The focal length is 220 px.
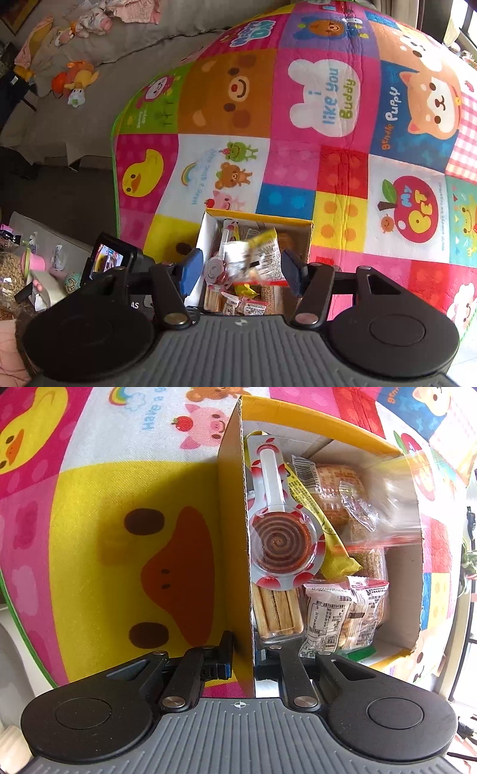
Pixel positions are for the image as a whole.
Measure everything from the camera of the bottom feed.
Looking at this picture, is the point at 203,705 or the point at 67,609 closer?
the point at 203,705

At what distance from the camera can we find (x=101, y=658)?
5.52 inches

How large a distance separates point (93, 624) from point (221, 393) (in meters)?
0.233

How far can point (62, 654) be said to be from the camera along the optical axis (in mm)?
130

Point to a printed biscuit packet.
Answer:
(342, 619)

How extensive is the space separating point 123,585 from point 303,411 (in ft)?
0.537

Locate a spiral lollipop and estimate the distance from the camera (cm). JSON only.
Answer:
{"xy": [280, 542], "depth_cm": 12.5}

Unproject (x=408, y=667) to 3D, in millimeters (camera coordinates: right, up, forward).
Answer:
(262, -131, 256)

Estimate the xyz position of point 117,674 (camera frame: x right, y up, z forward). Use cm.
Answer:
(-4.5, -3.3, 6.7)

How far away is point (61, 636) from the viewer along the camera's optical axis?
0.424 ft

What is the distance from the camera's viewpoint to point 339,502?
0.483ft

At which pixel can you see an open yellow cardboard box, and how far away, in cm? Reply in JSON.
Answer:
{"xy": [298, 413], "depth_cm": 9.8}

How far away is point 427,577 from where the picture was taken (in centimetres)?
25.8

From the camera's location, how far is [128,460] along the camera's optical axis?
13.9 cm

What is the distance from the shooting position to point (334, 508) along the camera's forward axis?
0.146 m

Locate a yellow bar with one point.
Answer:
(328, 535)

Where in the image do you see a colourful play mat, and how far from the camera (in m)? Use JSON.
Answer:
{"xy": [104, 535], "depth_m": 0.138}

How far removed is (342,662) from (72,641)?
18.0cm

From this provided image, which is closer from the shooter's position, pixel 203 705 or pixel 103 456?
pixel 203 705

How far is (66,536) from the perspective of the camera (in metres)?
0.128

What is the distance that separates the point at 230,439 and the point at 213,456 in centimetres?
6.0

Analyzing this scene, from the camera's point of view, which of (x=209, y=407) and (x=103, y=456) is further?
(x=209, y=407)
